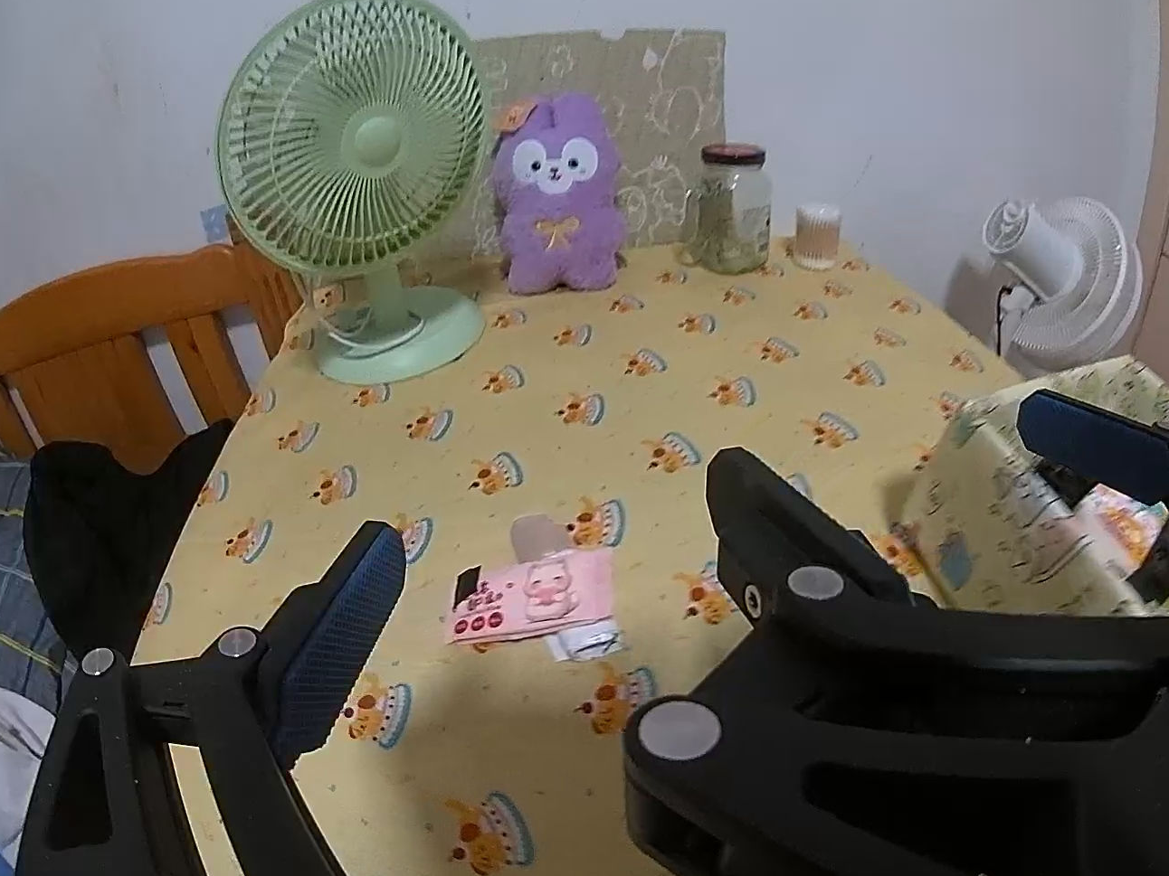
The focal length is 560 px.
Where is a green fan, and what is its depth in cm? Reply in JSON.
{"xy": [350, 132], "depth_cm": 31.6}
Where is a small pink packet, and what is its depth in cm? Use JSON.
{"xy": [566, 588], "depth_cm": 24.8}
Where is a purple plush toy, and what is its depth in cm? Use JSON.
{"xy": [556, 164], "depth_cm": 55.0}
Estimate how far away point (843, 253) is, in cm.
66.8
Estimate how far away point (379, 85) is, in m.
0.321
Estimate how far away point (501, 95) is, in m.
0.573
